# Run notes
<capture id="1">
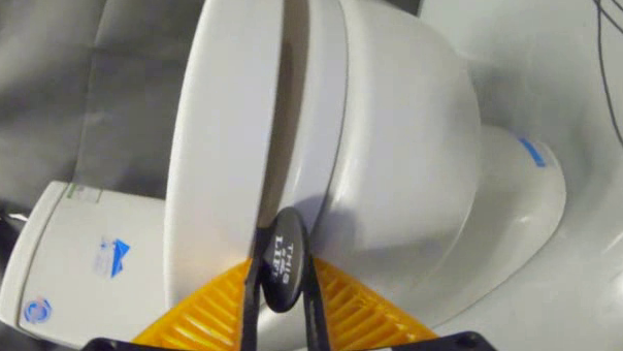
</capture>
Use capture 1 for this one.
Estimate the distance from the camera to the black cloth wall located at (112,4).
478 mm.
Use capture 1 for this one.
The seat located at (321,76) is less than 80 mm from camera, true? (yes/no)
No.
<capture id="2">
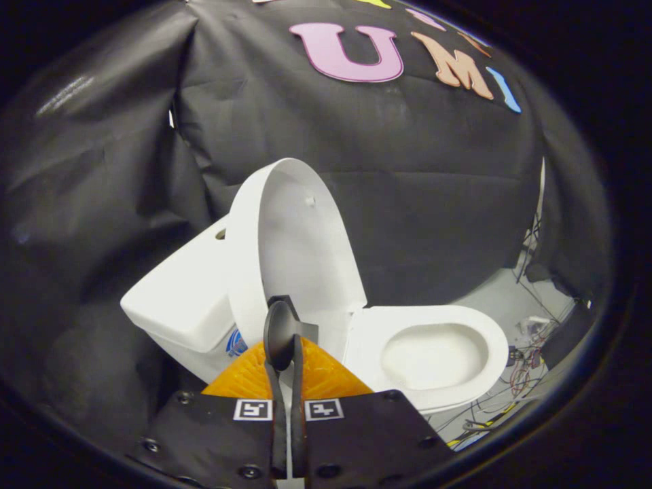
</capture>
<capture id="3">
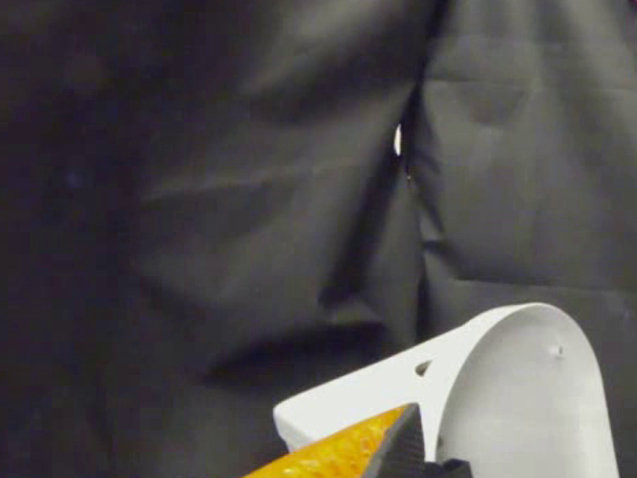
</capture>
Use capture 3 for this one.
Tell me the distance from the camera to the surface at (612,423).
590 mm.
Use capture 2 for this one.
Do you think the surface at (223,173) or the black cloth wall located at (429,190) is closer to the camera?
The surface at (223,173).
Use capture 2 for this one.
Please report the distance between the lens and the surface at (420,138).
515 mm.
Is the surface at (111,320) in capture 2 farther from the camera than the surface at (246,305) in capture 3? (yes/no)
No.
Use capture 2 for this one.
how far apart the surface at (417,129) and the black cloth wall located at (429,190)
207 mm.
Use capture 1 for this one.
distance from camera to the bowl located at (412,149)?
151 mm.
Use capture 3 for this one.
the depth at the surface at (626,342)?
561 mm.
